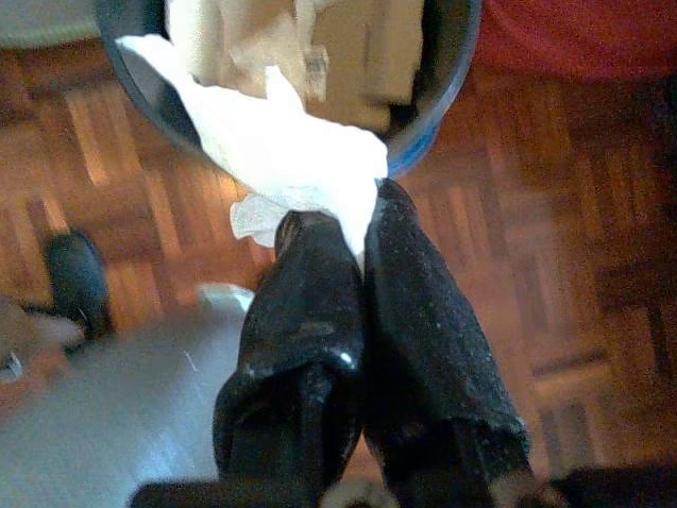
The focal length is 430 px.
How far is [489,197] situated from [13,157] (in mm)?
721

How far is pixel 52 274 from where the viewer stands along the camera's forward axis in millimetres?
657

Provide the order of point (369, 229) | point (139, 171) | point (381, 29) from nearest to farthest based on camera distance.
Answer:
point (369, 229) < point (381, 29) < point (139, 171)

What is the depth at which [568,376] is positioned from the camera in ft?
2.424

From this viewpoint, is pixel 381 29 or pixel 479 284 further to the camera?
pixel 479 284

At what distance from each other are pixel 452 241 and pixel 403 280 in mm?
666

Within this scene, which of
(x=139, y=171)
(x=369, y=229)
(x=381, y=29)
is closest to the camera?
(x=369, y=229)

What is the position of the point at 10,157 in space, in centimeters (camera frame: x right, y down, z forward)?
(-47.9, -14.1, 63.4)

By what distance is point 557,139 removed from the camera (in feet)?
2.219

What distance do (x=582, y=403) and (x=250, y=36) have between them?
766mm

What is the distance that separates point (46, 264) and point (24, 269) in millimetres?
38

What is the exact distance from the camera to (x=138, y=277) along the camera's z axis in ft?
2.168

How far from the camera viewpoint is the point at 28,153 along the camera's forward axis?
2.078 feet

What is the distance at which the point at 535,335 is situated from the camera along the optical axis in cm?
72.2

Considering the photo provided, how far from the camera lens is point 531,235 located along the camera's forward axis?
70.3cm

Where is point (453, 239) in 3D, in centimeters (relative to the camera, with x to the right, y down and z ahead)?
(18.7, -2.3, 70.1)

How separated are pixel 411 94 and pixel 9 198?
603 mm

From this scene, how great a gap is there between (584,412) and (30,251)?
3.071 ft

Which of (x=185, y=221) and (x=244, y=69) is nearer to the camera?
(x=244, y=69)

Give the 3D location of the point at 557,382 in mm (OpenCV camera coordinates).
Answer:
(375, 219, 740)

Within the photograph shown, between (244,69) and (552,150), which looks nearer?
(244,69)

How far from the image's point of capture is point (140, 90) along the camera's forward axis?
29.3cm

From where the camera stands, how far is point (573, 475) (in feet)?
0.206
